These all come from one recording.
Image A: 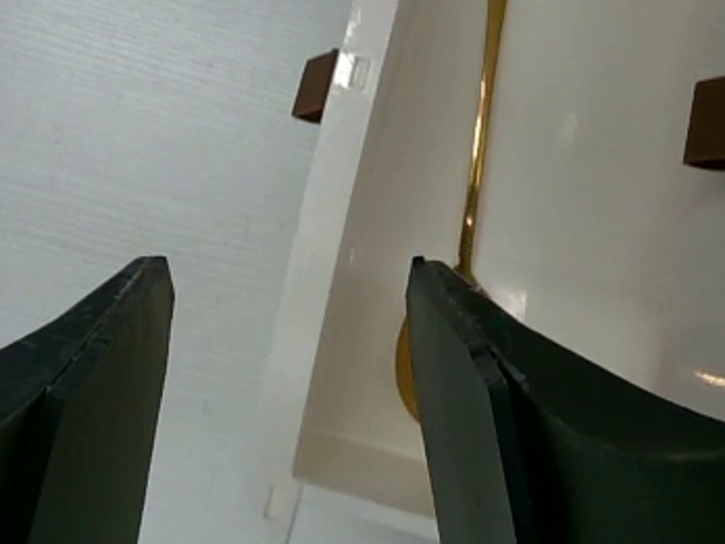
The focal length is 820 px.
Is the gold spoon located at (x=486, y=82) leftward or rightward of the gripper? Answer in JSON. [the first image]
{"value": "right"}
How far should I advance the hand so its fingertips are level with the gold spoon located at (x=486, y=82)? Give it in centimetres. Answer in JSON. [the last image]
{"value_cm": 14.4}
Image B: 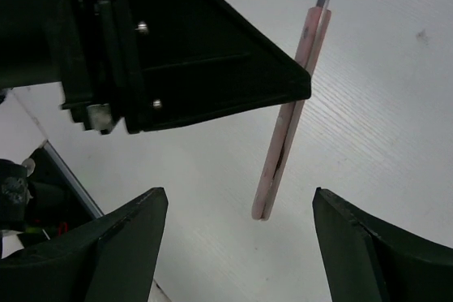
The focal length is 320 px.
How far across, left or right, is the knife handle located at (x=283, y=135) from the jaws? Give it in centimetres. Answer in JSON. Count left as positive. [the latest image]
{"left_cm": -2.4}
